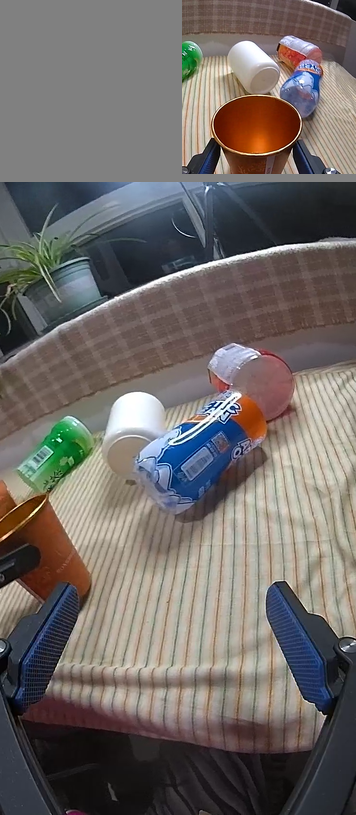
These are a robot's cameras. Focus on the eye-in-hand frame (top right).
* **the white jar at (254, 69) measured width:** 68 mm
* **depth at the white jar at (254, 69):** 231 mm
